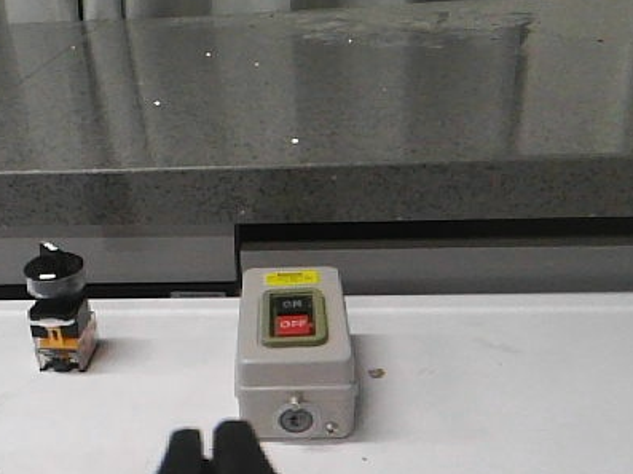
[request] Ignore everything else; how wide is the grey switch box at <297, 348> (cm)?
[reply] 5.7cm
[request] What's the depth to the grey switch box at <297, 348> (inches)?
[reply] 15.1in
